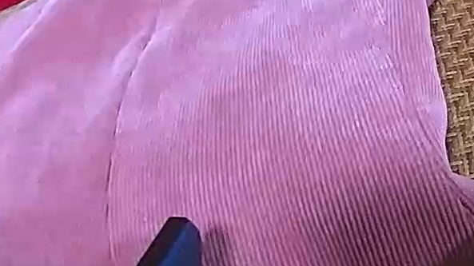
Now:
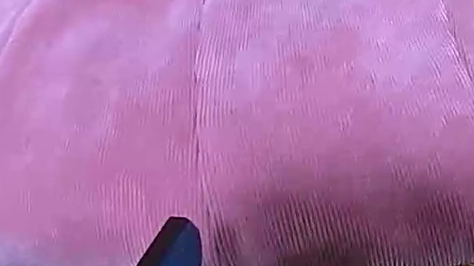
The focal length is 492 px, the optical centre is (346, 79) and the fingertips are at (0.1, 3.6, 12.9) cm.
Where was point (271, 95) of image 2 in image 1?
[186, 139]
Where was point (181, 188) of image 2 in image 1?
[94, 248]
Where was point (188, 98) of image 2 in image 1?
[107, 151]
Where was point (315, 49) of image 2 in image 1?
[239, 82]
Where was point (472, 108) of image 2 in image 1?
[403, 127]
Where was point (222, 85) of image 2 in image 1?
[140, 133]
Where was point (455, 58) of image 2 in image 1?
[388, 71]
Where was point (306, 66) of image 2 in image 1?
[225, 103]
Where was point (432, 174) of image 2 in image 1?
[355, 213]
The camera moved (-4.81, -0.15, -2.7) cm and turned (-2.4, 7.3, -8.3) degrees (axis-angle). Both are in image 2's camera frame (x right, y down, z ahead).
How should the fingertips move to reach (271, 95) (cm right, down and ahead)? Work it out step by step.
Match in image 1: (186, 139)
Lens distortion: small
Corrected for the turn = (186, 139) rotated by (2.4, -7.3, 8.3) degrees = (108, 91)
Disparity in x = 108 − 271 = -163 px
Pixels from centre = 108 − 346 = -238 px
Depth = (focal length × move right − pixels from centre × move ahead) ÷ disparity = (492 × (-4.81) − (-238) × (-2.7)) ÷ (-163) = (-2366.52 − 642.6) ÷ (-163) = -3009.12 ÷ (-163) = 18.5 cm
Right of the camera = (x − centre x) × depth ÷ focal length = (271 − 346) × 18.5 ÷ 492 = -2.8 cm
Down from the camera = (y − centre y) × depth ÷ focal length = (95 − 79) × 18.5 ÷ 492 = 0.6 cm
From the fingertips = (right, down, depth) − fingertips = (-2.8, 0.6, 18.5) − (0.1, 3.6, 12.9) = (-2.9, -3.0, 5.6) cm
Between the fingers? no
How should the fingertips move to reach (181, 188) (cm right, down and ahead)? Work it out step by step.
Match in image 1: (94, 248)
Lens distortion: too large to triangulate
Depth ≈ 15.0 cm
Right of the camera ≈ -5.3 cm
Down from the camera ≈ 3.5 cm
From the fingertips = (right, down, depth) − fingertips = (-5.3, 3.5, 15.0) − (0.1, 3.6, 12.9) = (-5.4, -0.1, 2.1) cm
Between the fingers? no
